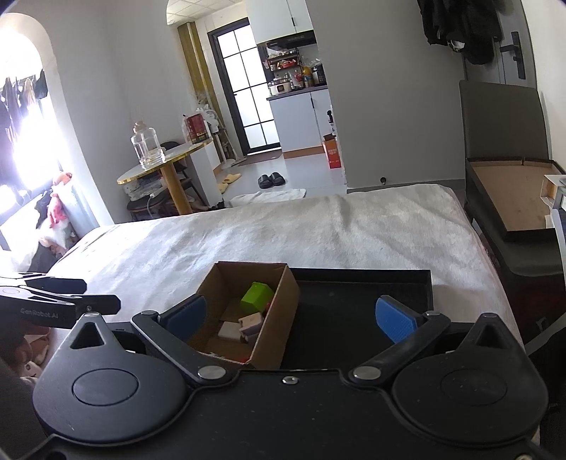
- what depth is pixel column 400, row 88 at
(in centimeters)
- I'd say 127.2 centimeters.
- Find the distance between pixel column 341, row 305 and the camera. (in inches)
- The depth is 17.2 inches.
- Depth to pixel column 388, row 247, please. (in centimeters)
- It's about 54.4 centimeters away.
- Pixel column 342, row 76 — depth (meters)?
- 1.314 meters.
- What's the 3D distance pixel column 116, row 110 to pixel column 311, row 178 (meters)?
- About 1.684 meters.
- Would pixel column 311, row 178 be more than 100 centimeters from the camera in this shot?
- yes
